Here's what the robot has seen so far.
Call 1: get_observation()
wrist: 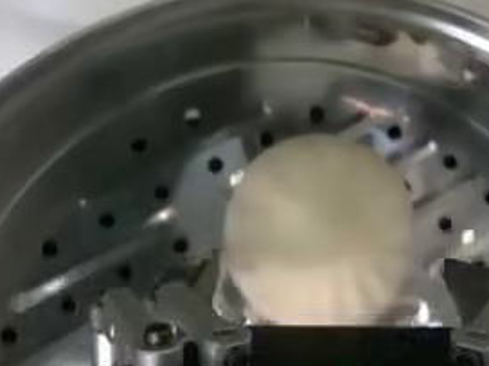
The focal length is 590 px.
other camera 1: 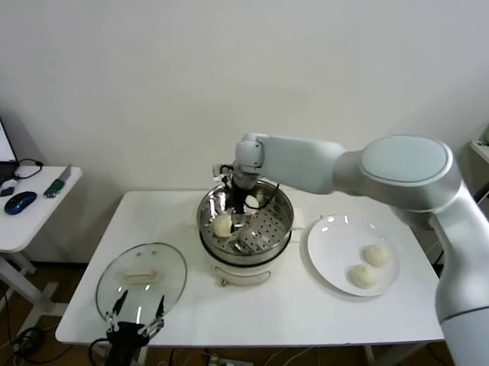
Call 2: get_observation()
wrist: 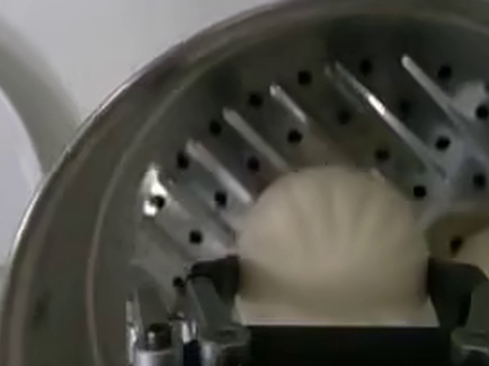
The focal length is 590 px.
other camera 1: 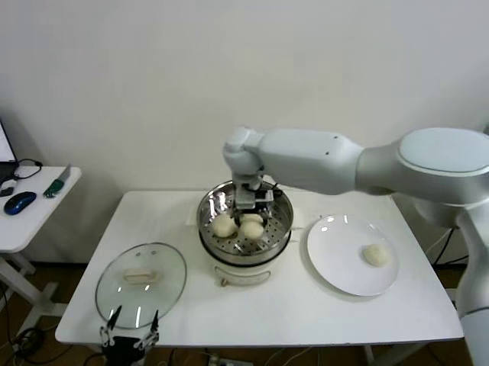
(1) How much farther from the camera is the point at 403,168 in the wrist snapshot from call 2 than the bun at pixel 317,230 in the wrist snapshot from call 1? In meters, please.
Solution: 0.06 m.
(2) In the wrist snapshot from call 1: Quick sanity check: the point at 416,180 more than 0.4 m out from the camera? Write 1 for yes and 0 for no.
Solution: 0
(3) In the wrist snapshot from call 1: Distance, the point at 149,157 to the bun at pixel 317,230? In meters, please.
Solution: Approximately 0.08 m.
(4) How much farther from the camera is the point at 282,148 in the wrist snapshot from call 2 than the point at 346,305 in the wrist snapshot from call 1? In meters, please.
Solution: 0.06 m.
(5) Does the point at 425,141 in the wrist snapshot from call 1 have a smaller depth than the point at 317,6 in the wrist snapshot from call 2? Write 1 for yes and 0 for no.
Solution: 0
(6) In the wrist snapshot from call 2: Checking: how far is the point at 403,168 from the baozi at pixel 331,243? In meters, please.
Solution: Approximately 0.06 m.
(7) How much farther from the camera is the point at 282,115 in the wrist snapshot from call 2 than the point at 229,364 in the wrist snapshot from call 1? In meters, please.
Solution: 0.12 m.
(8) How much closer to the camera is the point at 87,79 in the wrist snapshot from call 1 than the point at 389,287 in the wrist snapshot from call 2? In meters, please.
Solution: 0.03 m.
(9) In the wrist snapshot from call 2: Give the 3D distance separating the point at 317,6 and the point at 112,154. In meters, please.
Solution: Approximately 0.11 m.
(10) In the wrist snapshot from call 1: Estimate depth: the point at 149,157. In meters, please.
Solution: Approximately 0.25 m.
